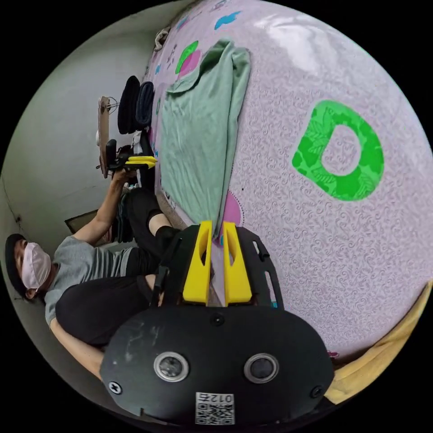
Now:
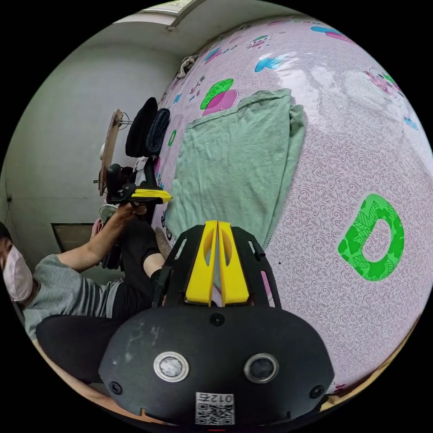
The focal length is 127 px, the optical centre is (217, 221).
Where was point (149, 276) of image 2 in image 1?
[154, 234]
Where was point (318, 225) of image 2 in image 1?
[268, 143]
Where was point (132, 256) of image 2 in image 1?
[138, 221]
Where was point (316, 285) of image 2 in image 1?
[277, 207]
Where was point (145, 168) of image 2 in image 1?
[141, 141]
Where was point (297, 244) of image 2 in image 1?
[253, 166]
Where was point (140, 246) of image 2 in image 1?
[144, 210]
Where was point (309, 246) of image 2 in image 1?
[264, 166]
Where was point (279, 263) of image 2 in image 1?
[242, 189]
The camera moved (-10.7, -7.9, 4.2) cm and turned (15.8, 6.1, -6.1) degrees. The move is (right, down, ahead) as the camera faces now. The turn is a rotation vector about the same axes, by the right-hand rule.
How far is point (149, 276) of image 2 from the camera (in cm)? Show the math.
Same point in image 1: (154, 234)
Lens distortion: too large to triangulate
Estimated depth ~ 60.7 cm
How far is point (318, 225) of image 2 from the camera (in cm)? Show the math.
Same point in image 1: (268, 143)
Lens distortion: too large to triangulate
Estimated depth ~ 19.5 cm
